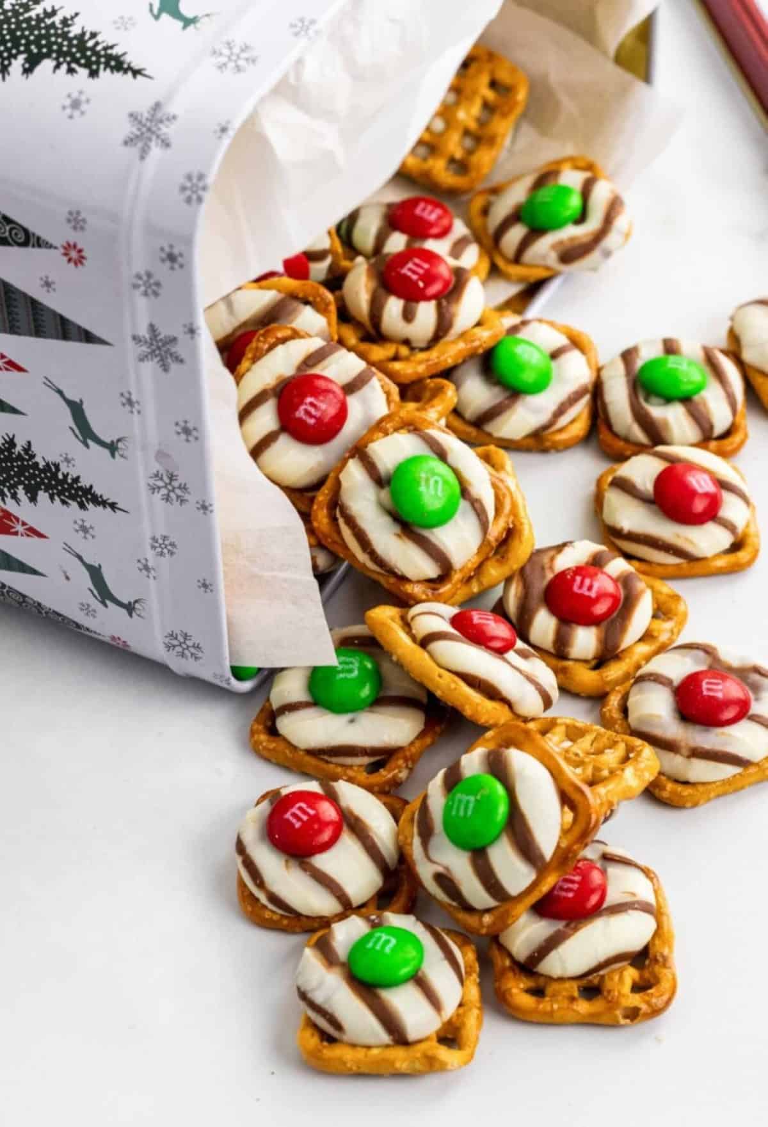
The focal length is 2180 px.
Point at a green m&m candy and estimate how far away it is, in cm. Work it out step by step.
Position in the image: (386, 957)
Endpoints: (347, 964), (423, 949)
Size in the image = √((423 − 347)² + (964 − 949)²) = 77 px
True size ≈ 1.3 cm
Distance from the camera = focal length × true size / size in the image = 2180 × 1.3 / 77 = 36.8 cm
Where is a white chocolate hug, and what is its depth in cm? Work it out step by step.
Position in the image: (372, 1002)
Endpoints: (296, 986), (463, 984)
Size in the image = √((463 − 296)² + (986 − 984)²) = 167 px
True size ≈ 2.8 cm
Distance from the camera = focal length × true size / size in the image = 2180 × 2.8 / 167 = 36.6 cm
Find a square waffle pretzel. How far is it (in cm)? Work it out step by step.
Position in the image: (495, 542)
Endpoints: (355, 445), (511, 571)
Size in the image = √((511 − 355)² + (571 − 445)²) = 201 px
True size ≈ 3.9 cm
Distance from the camera = focal length × true size / size in the image = 2180 × 3.9 / 201 = 42.3 cm
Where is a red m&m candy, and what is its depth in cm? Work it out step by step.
Position in the image: (304, 823)
Endpoints: (266, 829), (343, 818)
Size in the image = √((343 − 266)² + (829 − 818)²) = 78 px
True size ≈ 1.4 cm
Distance from the camera = focal length × true size / size in the image = 2180 × 1.4 / 78 = 39.1 cm
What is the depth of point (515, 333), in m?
0.468
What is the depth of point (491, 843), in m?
0.369
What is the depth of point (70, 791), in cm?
40.8
